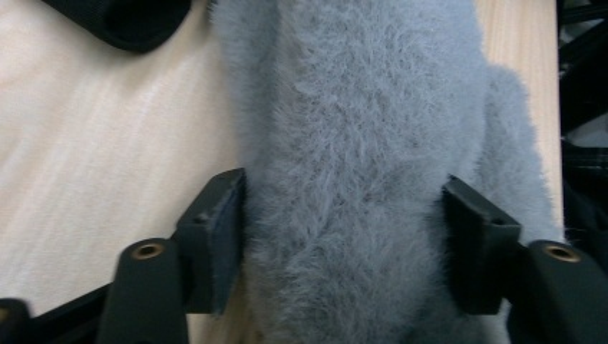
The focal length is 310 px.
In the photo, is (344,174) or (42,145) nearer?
(344,174)

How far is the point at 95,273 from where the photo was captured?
3.86 inches

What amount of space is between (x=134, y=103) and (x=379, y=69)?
0.09m

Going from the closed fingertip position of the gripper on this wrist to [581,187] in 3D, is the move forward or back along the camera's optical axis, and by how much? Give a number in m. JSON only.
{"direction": "forward", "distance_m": 0.165}

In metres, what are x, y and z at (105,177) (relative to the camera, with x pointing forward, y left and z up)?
(0.106, 0.068, -0.002)

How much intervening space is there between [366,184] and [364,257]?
0.02 meters

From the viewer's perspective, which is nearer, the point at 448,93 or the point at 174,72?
the point at 448,93

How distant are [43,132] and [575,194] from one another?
14.34 inches

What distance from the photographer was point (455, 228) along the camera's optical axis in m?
0.08

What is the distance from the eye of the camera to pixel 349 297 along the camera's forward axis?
0.07 m

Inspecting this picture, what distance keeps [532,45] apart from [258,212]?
208 millimetres

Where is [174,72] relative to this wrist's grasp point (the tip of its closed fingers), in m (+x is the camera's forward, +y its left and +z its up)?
(0.010, 0.061, 0.047)

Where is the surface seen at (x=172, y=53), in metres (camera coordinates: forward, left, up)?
(0.125, 0.053, 0.048)

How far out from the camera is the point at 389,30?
7.7 centimetres

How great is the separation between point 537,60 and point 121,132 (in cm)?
22.9

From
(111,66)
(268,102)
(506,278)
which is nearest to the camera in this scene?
(506,278)

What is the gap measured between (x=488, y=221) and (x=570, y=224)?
0.25 m

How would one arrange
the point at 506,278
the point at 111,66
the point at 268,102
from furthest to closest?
the point at 111,66
the point at 268,102
the point at 506,278

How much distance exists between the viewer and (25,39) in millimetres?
111

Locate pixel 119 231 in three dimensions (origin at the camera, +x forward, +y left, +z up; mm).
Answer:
(103, 62, -20)

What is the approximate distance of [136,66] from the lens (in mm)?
120

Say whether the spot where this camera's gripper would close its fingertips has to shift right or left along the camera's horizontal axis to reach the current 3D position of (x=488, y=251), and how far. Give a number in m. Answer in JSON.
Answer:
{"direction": "right", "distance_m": 0.032}

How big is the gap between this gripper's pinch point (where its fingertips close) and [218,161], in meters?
0.04

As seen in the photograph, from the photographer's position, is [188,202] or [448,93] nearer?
[448,93]

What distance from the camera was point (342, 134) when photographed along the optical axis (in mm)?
76

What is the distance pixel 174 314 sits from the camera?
0.05m

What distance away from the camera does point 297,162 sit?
7.7cm
